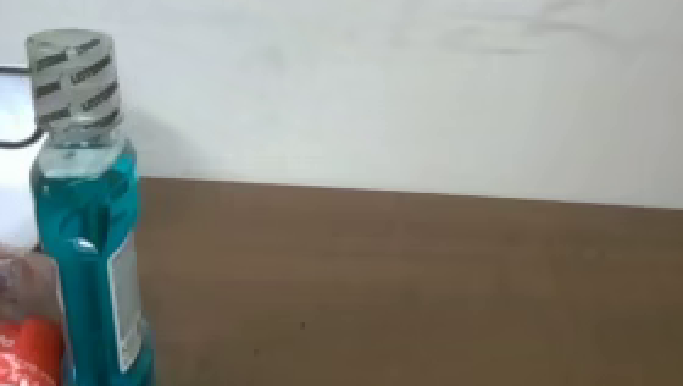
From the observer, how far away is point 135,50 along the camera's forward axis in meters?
0.610

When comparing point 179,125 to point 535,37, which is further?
point 179,125

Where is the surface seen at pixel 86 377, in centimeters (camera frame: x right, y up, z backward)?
(-10.9, -7.9, -33.5)

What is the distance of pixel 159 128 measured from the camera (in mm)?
634

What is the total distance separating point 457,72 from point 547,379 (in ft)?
0.879

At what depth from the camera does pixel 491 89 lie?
0.605 meters

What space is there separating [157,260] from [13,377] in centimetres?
17.8

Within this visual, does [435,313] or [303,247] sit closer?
[435,313]

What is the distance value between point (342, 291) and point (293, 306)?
3.6cm

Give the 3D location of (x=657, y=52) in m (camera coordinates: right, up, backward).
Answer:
(0.232, 0.102, -0.587)

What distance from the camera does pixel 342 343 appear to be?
0.439 metres

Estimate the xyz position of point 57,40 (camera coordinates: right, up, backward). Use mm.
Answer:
(-107, 57, -311)

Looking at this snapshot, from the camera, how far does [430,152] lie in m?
0.628

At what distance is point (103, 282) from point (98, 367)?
4.3cm

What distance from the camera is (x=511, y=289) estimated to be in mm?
500

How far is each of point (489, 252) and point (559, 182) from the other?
123 mm

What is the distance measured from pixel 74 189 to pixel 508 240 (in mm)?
347

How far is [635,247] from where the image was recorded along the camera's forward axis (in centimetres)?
56.3

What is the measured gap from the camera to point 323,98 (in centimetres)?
61.6

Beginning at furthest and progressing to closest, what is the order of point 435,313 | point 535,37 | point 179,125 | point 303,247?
point 179,125 > point 535,37 > point 303,247 > point 435,313

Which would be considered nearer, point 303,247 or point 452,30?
point 303,247

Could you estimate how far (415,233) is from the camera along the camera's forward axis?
57.0 centimetres

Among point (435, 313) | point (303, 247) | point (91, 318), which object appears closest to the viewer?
point (91, 318)
